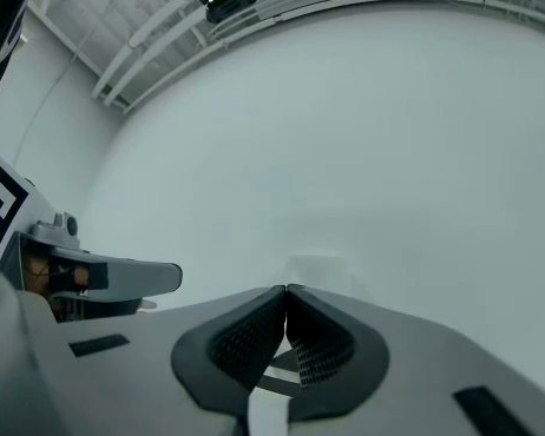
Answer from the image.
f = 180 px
Along the camera's viewing axis, pixel [428, 262] is 22.6 centimeters out.
As far as I can tell, pixel [365, 189] is 30.5 centimeters from the camera.
Behind pixel [240, 207], at a greater camera distance, sits pixel [196, 202], by 7.8 centimeters.
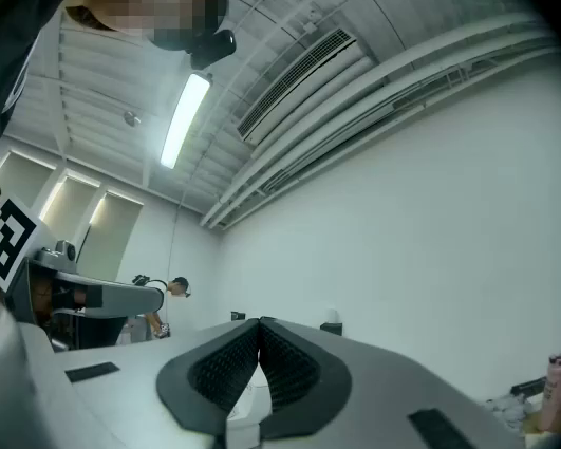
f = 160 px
Along the camera's viewing axis, pixel [213, 110] is 118.8 centimeters out.
As far as I can tell, pixel [210, 126] is 160.0 centimeters from the camera.
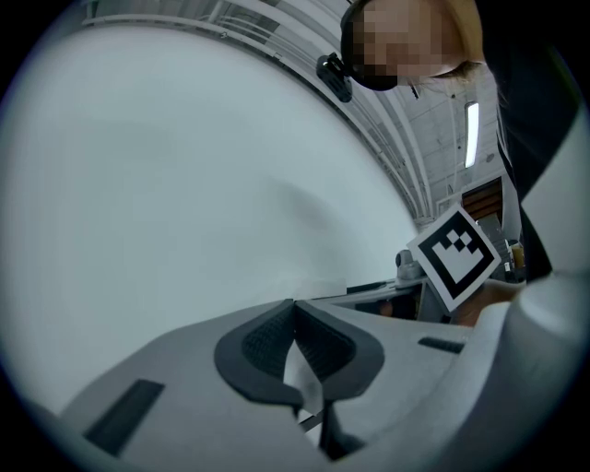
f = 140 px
Along the camera's viewing axis, pixel [325, 171] is 42.4 centimeters out.
As far as I can tell, pixel [365, 133] is 110.4 centimeters from the camera.
